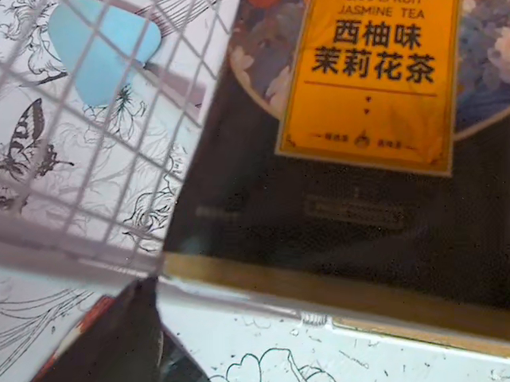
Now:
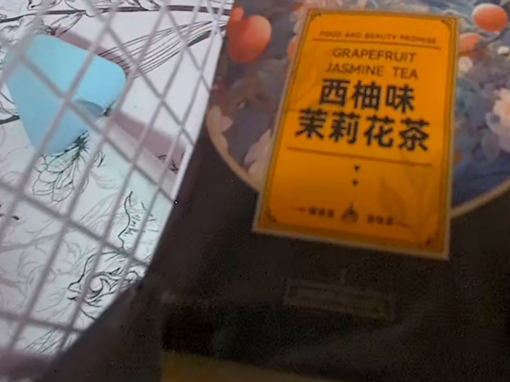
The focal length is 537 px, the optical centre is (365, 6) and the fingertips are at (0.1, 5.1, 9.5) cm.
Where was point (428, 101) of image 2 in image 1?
[434, 38]
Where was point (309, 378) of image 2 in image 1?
[329, 277]
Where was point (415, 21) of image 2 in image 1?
out of view
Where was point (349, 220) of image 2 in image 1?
[362, 145]
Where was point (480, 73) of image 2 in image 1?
[483, 13]
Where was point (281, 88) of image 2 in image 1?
[298, 29]
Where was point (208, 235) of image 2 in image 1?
[234, 159]
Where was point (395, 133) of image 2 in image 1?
[403, 67]
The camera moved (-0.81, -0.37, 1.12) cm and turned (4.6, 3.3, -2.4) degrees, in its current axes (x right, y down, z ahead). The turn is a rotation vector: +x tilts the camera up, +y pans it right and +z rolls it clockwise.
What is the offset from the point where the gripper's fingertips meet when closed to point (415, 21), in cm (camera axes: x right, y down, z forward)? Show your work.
Match in image 1: out of view, so can't triangulate
Depth ≈ 13.1 cm
Right of the camera = (x − centre x) × depth ÷ focal length = (415 − 365) × 13.1 ÷ 537 = 1.2 cm
Down from the camera = (y − centre y) × depth ÷ focal length = (21 − 6) × 13.1 ÷ 537 = 0.4 cm
From the fingertips = (right, down, depth) − fingertips = (1.2, 0.4, 13.1) − (0.1, 5.1, 9.5) = (1.1, -4.7, 3.6) cm
Between the fingers? no
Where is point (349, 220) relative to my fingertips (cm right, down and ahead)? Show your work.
Match in image 1: (362, 145)
Lens distortion: small, but non-square pixels can throw off triangulation
Depth ≈ 10.8 cm
Right of the camera ≈ -0.3 cm
Down from the camera ≈ 4.0 cm
From the fingertips = (right, down, depth) − fingertips = (-0.3, 4.0, 10.8) − (0.1, 5.1, 9.5) = (-0.4, -1.1, 1.3) cm
Between the fingers? no
